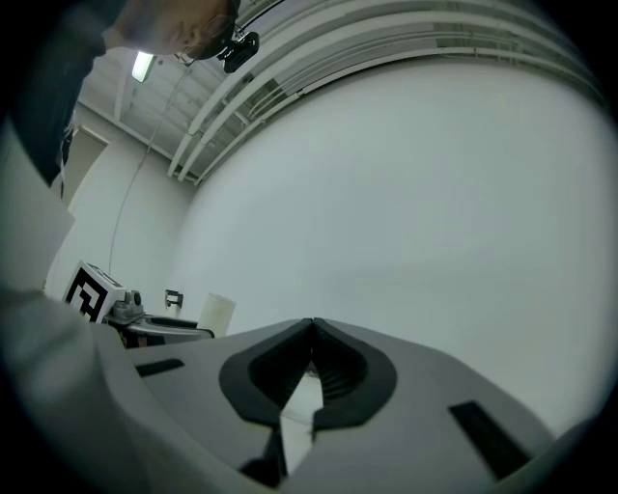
Distance of the spot at (193,213) from camera < 200 cm?
A) No
B) Yes
Answer:
B)
Distance of the spot at (340,290) from camera < 12 cm?
A) Yes
B) No
Answer:
B)
Distance of the spot at (256,189) from camera < 150 cm?
A) No
B) Yes
Answer:
B)
